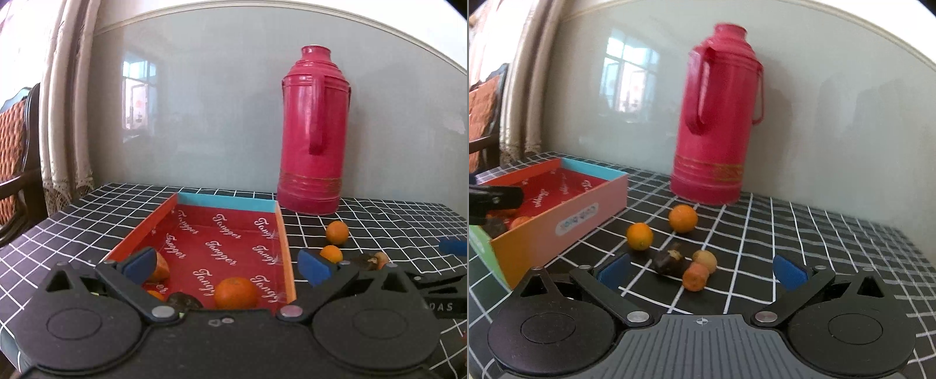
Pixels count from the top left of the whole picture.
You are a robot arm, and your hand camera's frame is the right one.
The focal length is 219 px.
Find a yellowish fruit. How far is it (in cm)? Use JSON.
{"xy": [705, 260], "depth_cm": 21.5}
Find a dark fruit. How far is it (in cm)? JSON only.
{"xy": [670, 261], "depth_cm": 20.3}
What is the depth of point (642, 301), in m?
0.18
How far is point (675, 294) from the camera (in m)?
0.19
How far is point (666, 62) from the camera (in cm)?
47.9
